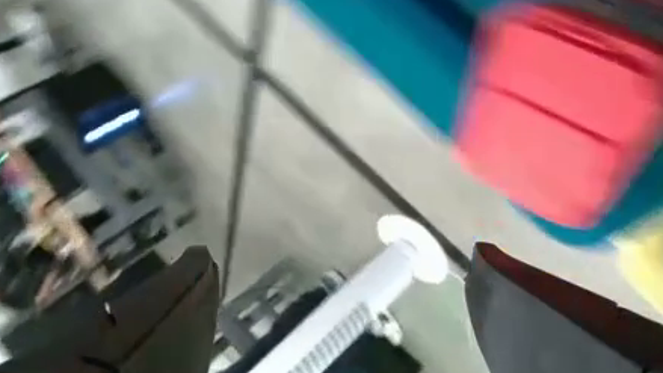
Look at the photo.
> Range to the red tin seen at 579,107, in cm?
14.4 cm
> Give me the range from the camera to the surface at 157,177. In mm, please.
3578 mm
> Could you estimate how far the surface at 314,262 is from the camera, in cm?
249.5 cm
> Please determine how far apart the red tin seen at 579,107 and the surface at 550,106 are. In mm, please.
8 mm
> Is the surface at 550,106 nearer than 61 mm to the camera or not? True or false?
False
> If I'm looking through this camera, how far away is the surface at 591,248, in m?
0.196 m
